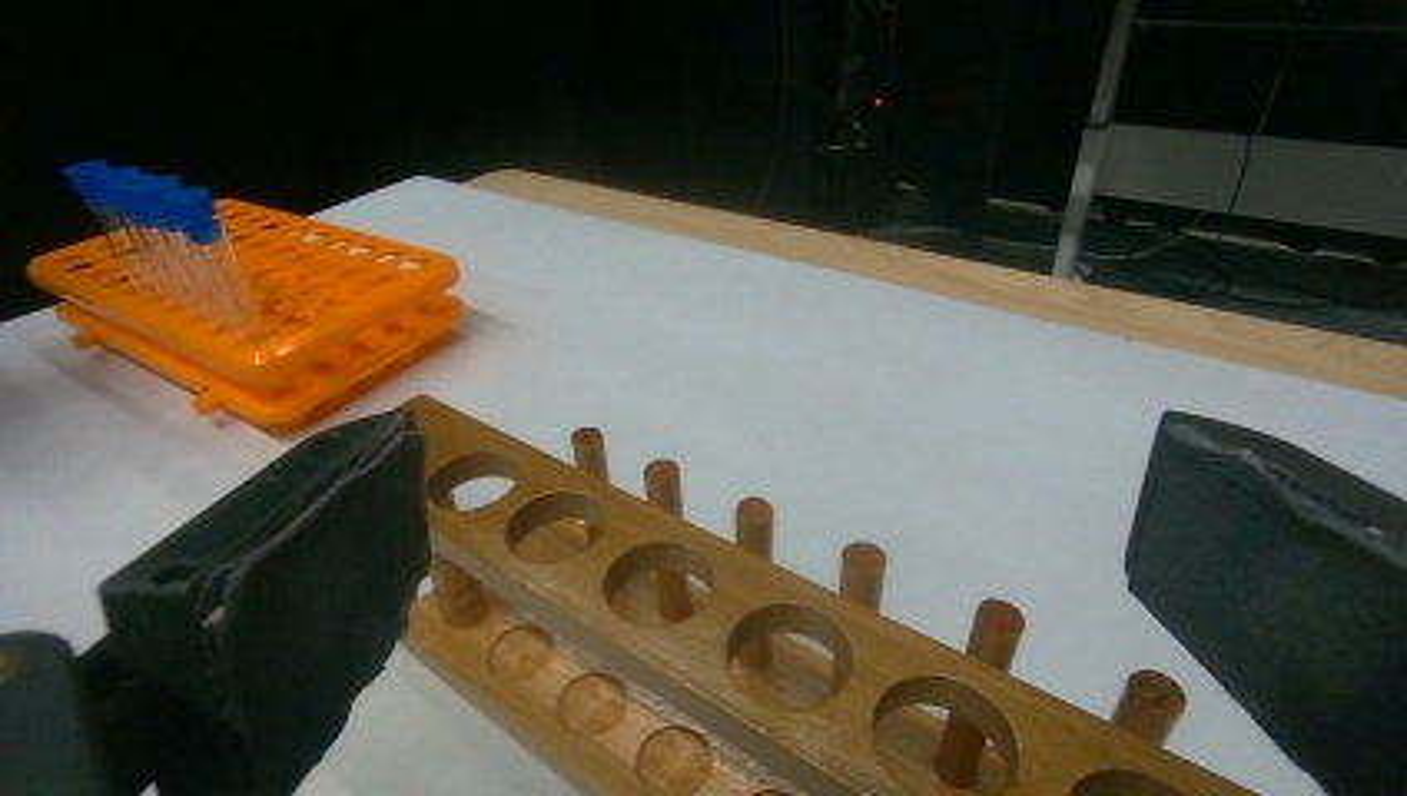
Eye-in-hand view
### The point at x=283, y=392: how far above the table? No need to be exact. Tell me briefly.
Its height is 0.02m.

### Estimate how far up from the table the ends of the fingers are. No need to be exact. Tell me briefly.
The drop is 0.13m.

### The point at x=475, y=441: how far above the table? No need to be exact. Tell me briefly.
Its height is 0.08m.

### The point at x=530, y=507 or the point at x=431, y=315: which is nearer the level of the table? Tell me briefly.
It's the point at x=431, y=315.

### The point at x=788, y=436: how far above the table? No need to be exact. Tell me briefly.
Its height is 0.00m.

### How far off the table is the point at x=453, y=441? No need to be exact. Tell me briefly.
Its height is 0.08m.

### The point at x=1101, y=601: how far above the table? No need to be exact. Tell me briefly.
Its height is 0.00m.

